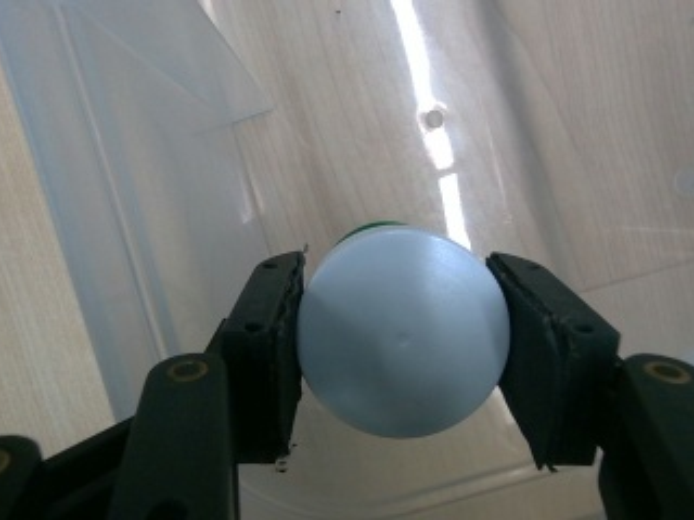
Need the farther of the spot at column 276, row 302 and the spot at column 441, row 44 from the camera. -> the spot at column 441, row 44
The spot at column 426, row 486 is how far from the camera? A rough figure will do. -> 7 inches
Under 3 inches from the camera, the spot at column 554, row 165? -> no
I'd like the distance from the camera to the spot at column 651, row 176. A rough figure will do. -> 6 inches
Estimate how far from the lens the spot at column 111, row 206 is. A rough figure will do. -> 7 inches
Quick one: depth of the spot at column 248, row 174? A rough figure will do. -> 6 inches
